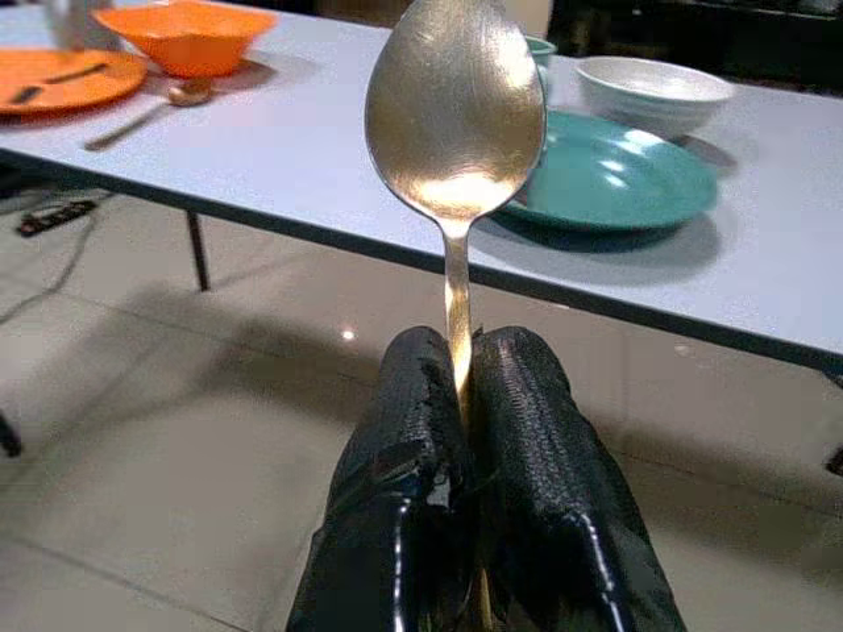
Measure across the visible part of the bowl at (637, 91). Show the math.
Physical size: about 13.6 cm
Endpoints: (578, 75), (713, 113)
Size in the image = sqrt((713 - 578)^2 + (113 - 75)^2) = 140 px
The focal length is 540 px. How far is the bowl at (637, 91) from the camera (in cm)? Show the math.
Distance from the camera = focal length * physical size / size in the image = 540 * 13.6 / 140 = 52.5 cm
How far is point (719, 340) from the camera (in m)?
0.329
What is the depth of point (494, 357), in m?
0.084
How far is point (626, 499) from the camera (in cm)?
6.1
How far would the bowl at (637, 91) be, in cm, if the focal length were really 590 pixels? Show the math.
Distance from the camera = focal length * physical size / size in the image = 590 * 13.6 / 140 = 57.3 cm
